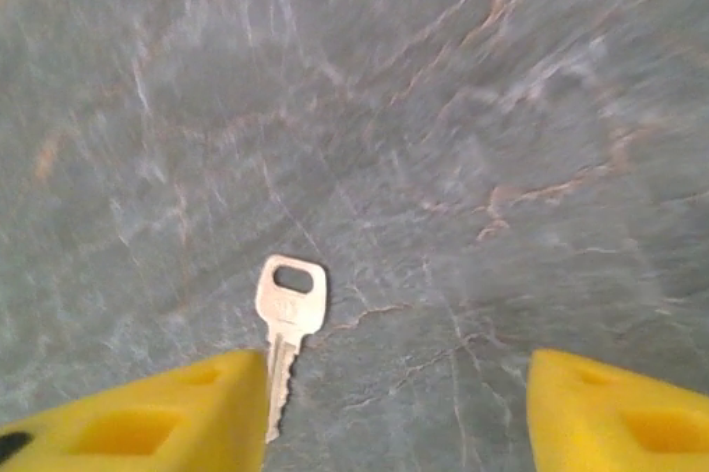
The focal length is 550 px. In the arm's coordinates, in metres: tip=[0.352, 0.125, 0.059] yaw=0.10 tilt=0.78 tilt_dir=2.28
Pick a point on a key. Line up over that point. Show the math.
Key: at (290, 314)
Spot straight below the gripper: (486, 345)
Error right in the picture: about -0.058 m
Error up in the picture: about 0.005 m
Picture right, in the arm's axes = (cos(yaw), sin(yaw)) = (cos(0.10), sin(0.10)) = (0.995, 0.100)
Picture up, in the arm's axes = (-sin(yaw), cos(yaw)) = (-0.100, 0.995)
Move = error right * picture right + error up * picture up = -0.058 * (0.995, 0.100) + 0.005 * (-0.100, 0.995) = (-0.058, -0.001) m
Goal = tip + move = (0.352, 0.125) + (-0.058, -0.001) = (0.294, 0.124) m
Distance to move = sqrt((-0.058)^2 + (-0.001)^2) = 0.058 m
Lined up before moving (within 0.02 m)? 0.058 >= 0.02, so no
